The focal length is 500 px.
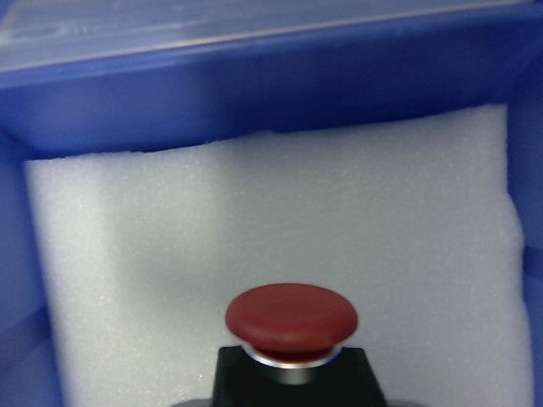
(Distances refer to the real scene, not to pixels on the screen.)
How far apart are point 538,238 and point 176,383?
14.0 cm

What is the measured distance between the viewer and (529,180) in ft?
0.569

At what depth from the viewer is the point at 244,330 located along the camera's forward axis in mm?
134

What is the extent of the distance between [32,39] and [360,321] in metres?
0.145

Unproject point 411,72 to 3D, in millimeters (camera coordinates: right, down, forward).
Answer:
(44, -42, 159)

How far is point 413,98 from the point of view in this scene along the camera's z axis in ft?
0.578

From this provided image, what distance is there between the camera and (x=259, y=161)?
7.26 inches

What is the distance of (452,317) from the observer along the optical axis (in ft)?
0.614

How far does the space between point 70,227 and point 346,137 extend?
107mm

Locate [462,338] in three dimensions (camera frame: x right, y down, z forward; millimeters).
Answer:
(71, 50, 187)

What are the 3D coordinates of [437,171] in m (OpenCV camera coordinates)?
(0.061, -0.012, 0.185)

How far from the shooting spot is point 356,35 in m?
0.139

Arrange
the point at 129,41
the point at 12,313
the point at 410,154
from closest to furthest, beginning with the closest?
the point at 129,41
the point at 12,313
the point at 410,154

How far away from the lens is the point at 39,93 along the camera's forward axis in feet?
0.471

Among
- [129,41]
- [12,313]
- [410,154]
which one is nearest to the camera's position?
[129,41]

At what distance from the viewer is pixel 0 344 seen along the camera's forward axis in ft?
0.505

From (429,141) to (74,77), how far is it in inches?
4.84

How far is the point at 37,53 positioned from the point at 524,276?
0.586 feet

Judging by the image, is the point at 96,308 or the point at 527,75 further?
the point at 96,308

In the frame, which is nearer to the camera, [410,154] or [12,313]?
[12,313]

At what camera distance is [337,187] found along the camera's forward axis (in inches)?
7.30

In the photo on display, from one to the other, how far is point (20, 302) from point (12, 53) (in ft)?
0.270

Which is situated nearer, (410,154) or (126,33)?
(126,33)
